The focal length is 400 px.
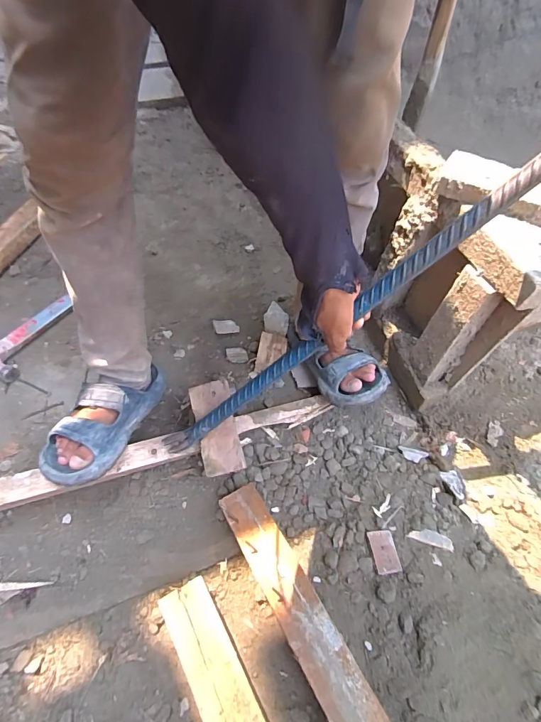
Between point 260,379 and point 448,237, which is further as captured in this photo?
point 260,379

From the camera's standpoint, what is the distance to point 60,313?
32.52 inches

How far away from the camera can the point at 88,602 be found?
0.567 meters

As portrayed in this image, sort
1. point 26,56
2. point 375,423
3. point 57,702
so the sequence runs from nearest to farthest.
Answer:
point 26,56, point 57,702, point 375,423

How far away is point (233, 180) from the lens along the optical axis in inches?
43.51

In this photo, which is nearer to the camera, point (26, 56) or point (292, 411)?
point (26, 56)

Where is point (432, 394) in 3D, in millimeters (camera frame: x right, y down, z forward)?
(285, 59, 697)

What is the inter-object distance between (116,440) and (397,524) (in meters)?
0.459

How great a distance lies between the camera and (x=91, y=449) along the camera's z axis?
58.0cm

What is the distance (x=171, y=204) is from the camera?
1057 mm

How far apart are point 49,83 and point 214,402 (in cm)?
44.6

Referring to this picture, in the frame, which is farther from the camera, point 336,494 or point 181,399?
point 181,399

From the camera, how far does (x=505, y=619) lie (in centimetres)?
52.5

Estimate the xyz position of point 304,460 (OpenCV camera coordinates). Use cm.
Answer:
(6.0, 17.7, 70.1)

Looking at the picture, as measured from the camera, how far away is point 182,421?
28.45 inches

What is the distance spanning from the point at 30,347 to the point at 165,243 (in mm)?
392

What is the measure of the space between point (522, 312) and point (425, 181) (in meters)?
0.228

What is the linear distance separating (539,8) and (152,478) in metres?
1.935

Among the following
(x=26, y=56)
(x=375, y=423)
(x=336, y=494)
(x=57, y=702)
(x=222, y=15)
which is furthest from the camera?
(x=375, y=423)

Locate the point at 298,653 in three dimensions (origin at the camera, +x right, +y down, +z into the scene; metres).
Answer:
(0.034, 0.353, 0.478)

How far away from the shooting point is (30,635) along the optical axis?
545 mm

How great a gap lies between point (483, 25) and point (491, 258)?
4.484 feet

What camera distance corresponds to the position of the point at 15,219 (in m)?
0.928
